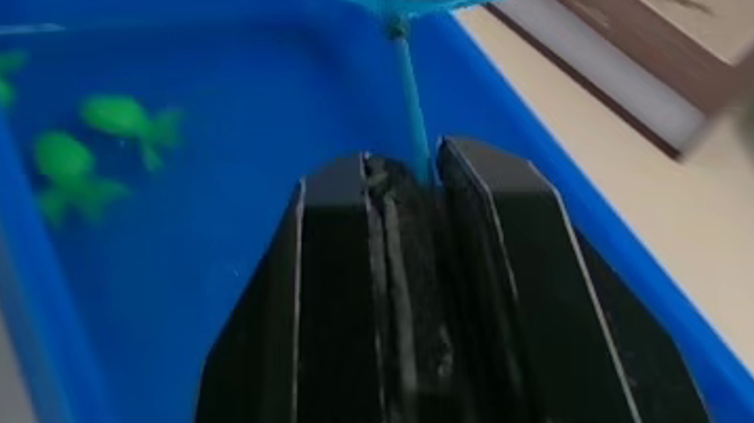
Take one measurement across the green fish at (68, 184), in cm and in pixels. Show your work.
Physical span ≈ 3.3 cm
Endpoints: (35, 150), (100, 216)
Apparent span = √((100 - 35)² + (216 - 150)²) = 93 px
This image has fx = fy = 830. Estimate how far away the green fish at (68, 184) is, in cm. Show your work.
Depth = focal length · physical span / apparent span = 830 · 3.3 / 93 = 29.5 cm
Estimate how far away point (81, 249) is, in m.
0.27
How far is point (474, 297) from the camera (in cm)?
6.7
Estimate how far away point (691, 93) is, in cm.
45.6
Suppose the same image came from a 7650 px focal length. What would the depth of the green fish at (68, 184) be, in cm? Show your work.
Depth = focal length · physical span / apparent span = 7650 · 3.3 / 93 = 271.5 cm
